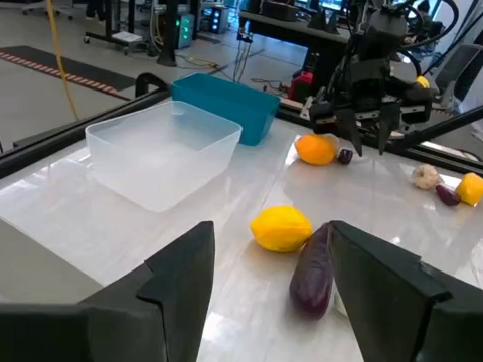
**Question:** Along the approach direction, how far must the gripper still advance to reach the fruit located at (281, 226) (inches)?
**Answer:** 8.3

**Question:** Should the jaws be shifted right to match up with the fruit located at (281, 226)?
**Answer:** yes

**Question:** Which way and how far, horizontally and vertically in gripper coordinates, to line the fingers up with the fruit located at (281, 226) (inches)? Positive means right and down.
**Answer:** 1.2, 4.1

